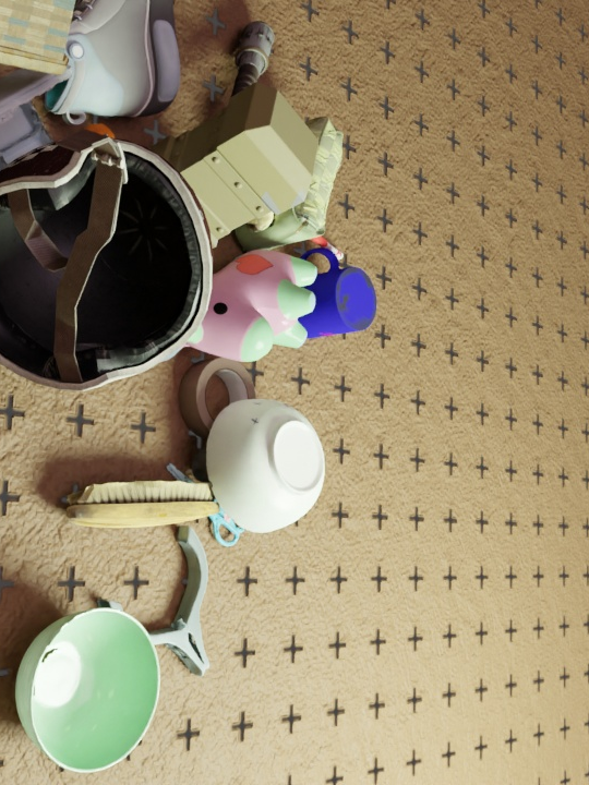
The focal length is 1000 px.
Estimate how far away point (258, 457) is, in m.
1.082
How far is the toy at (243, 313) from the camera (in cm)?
113.1
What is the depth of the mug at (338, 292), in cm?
125.2
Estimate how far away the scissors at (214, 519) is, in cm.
114.1
